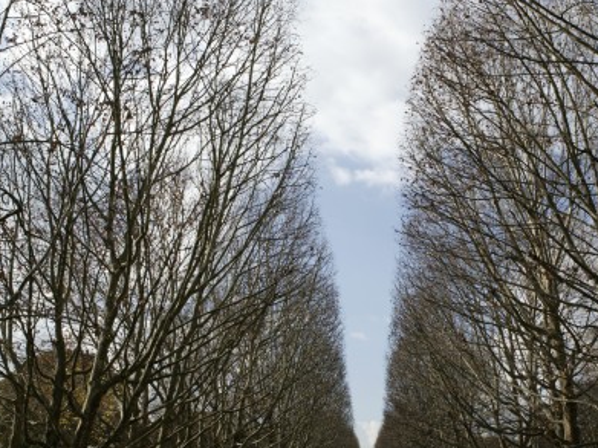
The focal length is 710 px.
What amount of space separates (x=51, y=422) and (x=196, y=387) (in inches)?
165

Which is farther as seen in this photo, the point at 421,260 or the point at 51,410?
the point at 421,260

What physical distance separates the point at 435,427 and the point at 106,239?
30.6 meters

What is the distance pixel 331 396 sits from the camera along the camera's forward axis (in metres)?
58.1

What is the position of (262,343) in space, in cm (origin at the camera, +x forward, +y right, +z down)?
(2183, -109, 362)

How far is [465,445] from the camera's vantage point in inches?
1511

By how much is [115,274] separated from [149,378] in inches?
80.8

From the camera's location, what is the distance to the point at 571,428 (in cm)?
1785

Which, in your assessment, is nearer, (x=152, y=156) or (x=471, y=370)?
(x=152, y=156)

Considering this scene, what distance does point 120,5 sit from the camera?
1322 centimetres

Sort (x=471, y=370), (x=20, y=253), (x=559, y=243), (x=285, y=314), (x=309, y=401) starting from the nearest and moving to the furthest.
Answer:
(x=559, y=243) → (x=20, y=253) → (x=471, y=370) → (x=285, y=314) → (x=309, y=401)

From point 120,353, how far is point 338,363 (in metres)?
38.6

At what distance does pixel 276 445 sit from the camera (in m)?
39.9

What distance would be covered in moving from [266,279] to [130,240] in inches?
393

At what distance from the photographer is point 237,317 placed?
15.9 m

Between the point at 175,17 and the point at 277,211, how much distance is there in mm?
4908

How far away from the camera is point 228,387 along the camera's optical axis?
89.8 ft

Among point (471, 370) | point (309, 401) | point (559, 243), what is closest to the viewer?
point (559, 243)

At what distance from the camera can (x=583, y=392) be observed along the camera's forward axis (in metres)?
12.5

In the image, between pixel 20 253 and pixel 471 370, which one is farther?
pixel 471 370

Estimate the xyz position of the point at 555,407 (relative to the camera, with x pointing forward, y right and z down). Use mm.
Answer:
(19489, 7225, 5176)

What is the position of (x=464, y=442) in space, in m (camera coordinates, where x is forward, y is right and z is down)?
(38.27, 9.01, 11.95)

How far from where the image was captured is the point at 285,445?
1782 inches
